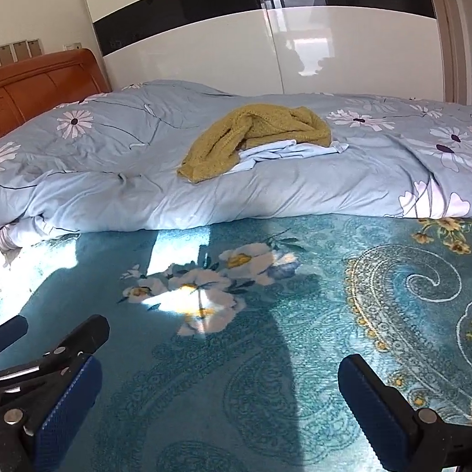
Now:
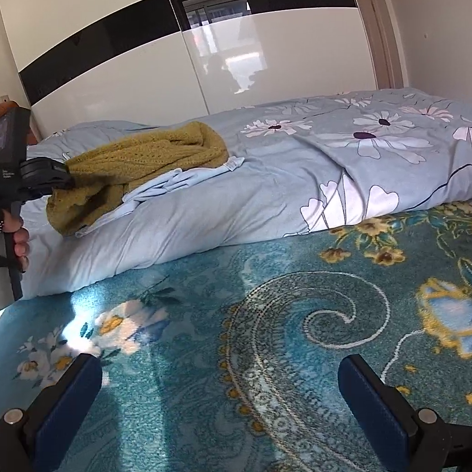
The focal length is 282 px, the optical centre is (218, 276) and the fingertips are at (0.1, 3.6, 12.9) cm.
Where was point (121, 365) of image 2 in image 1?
[257, 294]
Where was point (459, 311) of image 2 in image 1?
out of view
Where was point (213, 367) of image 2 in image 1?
[344, 301]
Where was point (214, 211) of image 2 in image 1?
[331, 184]
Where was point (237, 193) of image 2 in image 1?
[350, 174]
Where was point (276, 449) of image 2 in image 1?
[396, 362]
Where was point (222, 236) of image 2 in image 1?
[338, 205]
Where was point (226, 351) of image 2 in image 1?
[352, 291]
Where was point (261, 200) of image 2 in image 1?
[369, 184]
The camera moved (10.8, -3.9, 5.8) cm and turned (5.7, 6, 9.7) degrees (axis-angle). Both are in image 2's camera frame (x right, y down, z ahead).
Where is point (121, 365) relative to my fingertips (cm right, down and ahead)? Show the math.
Same point in image 1: (257, 294)
Lens distortion: too large to triangulate
Estimated depth ≈ 24.6 cm
Right of the camera ≈ -9.2 cm
Down from the camera ≈ 8.4 cm
Offset = (right, down, depth) - fingertips = (-9.2, 8.4, 24.6) - (0.1, 3.6, 12.9) = (-9.3, 4.8, 11.7) cm
If I closed now, would that point be between the fingertips? no
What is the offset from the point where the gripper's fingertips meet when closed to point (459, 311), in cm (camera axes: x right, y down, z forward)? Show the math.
Same point in image 1: out of view, so can't triangulate
Estimated depth ≈ 16.7 cm
Right of the camera ≈ 19.8 cm
Down from the camera ≈ 2.9 cm
Offset = (right, down, depth) - fingertips = (19.8, 2.9, 16.7) - (0.1, 3.6, 12.9) = (19.7, -0.7, 3.8) cm
If I closed now, would that point be between the fingertips? no
